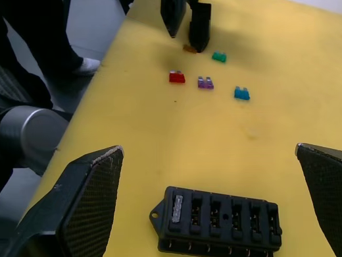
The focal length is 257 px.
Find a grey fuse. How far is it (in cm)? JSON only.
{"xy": [176, 208], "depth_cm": 18.6}
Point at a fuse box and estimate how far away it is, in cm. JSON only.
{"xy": [218, 224], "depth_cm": 18.9}
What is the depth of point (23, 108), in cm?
37.1
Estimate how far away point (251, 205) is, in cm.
19.9
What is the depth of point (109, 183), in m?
0.09
